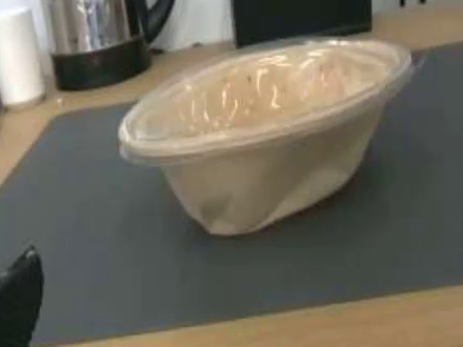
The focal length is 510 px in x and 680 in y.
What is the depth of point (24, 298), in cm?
10.9
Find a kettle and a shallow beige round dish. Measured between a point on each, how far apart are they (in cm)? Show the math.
Kettle: at (101, 20), depth ≈ 70.9 cm
Shallow beige round dish: at (259, 133), depth ≈ 27.8 cm
Difference across the image ≈ 23.7 cm
Depth difference = 70.9 − 27.8 = 43.1 cm
Straight-line distance = √(difference across the image² + depth difference²) = √(23.7² + 43.1²) = 49.2 cm
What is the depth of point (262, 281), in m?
0.296
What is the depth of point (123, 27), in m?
0.728
